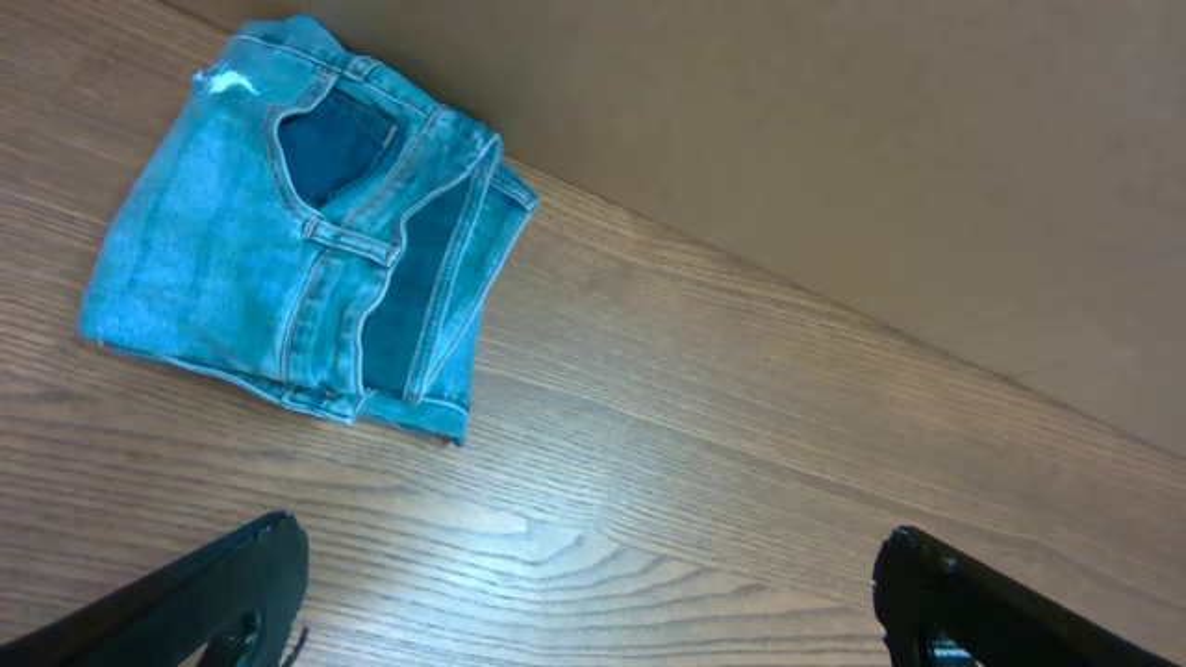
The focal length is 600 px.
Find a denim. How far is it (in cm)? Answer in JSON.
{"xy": [327, 210], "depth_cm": 32.6}
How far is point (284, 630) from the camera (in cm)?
9.1
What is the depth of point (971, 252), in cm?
42.8
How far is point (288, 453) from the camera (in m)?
0.348
